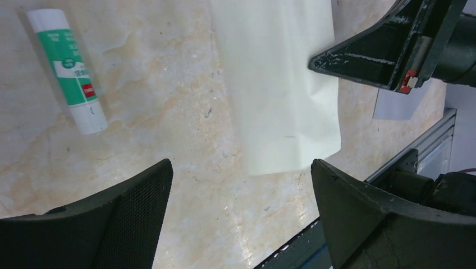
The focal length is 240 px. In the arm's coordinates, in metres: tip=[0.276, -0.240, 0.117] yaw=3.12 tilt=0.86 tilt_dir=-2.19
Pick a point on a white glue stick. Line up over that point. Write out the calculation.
White glue stick: pixel (48, 22)
Going straight down, the gripper lands at: (183, 136)
Offset right in the picture: about -0.092 m
Offset up in the picture: about 0.087 m
Picture right, in the arm's axes = (cos(yaw), sin(yaw)) = (cos(3.12), sin(3.12)) = (-1.000, 0.022)
Picture up, in the arm's axes = (-sin(yaw), cos(yaw)) = (-0.022, -1.000)
Move = offset right * picture right + offset up * picture up = -0.092 * (-1.000, 0.022) + 0.087 * (-0.022, -1.000) = (0.090, -0.089) m
Goal = tip + move = (0.276, -0.240) + (0.090, -0.089) = (0.366, -0.329) m
Distance to move = sqrt(0.090^2 + (-0.089)^2) = 0.127 m
Lined up before moving (within 0.02 m)? 0.127 >= 0.02, so no
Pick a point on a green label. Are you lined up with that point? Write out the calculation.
Green label: pixel (56, 39)
Going straight down, the gripper lands at: (183, 136)
Offset right in the picture: about -0.089 m
Offset up in the picture: about 0.077 m
Picture right, in the arm's axes = (cos(yaw), sin(yaw)) = (cos(3.12), sin(3.12)) = (-1.000, 0.022)
Picture up, in the arm's axes = (-sin(yaw), cos(yaw)) = (-0.022, -1.000)
Move = offset right * picture right + offset up * picture up = -0.089 * (-1.000, 0.022) + 0.077 * (-0.022, -1.000) = (0.087, -0.079) m
Goal = tip + move = (0.276, -0.240) + (0.087, -0.079) = (0.363, -0.319) m
Distance to move = sqrt(0.087^2 + (-0.079)^2) = 0.118 m
Lined up (within 0.02 m)? 0.118 >= 0.02, so no
